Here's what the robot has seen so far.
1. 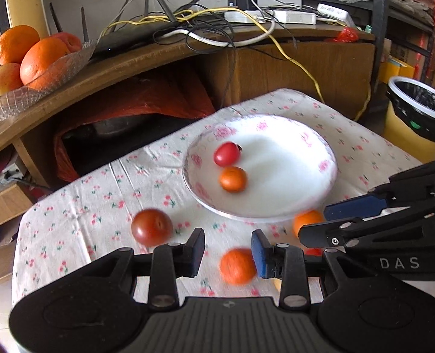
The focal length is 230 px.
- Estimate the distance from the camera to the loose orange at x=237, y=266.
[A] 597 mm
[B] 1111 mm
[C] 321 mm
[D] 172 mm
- [D] 172 mm
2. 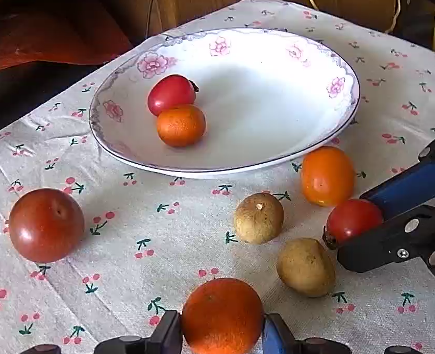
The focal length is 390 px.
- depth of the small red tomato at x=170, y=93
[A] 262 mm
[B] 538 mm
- [A] 262 mm
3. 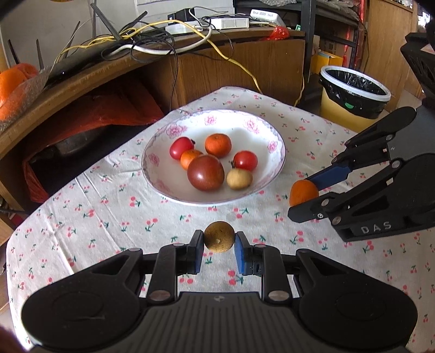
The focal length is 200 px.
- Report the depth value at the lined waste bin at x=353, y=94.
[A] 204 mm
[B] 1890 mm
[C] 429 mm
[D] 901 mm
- [C] 429 mm
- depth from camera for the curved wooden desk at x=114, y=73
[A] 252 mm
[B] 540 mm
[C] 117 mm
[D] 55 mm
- [A] 252 mm
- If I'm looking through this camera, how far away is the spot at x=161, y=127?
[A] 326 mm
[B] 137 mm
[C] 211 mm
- [A] 326 mm
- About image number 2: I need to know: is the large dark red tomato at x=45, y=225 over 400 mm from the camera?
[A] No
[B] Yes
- [A] No
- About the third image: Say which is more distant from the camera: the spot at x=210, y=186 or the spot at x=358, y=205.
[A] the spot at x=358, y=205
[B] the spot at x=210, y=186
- [B] the spot at x=210, y=186
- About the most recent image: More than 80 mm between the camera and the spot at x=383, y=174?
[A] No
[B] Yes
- [B] Yes
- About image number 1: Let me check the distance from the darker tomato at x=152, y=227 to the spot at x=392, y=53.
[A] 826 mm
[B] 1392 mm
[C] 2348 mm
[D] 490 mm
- [B] 1392 mm
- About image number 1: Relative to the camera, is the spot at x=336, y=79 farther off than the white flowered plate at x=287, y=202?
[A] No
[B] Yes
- [B] Yes
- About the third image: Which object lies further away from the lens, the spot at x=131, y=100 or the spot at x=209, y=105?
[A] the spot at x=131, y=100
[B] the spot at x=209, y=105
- [A] the spot at x=131, y=100
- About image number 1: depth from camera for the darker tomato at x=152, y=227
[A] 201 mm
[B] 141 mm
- [A] 201 mm
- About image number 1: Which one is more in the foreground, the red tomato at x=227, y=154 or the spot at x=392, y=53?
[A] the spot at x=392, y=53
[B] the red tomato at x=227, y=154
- [B] the red tomato at x=227, y=154
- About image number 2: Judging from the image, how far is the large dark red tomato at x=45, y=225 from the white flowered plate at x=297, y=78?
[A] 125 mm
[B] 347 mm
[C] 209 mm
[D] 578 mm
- [C] 209 mm
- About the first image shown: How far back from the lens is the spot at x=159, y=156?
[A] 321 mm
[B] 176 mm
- [A] 321 mm
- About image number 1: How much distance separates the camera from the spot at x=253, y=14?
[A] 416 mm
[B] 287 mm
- [A] 416 mm
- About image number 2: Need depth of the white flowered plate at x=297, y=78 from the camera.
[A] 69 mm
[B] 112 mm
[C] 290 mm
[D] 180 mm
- [C] 290 mm
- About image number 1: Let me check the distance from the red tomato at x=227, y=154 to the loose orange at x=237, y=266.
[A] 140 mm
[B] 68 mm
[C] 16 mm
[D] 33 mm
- [A] 140 mm
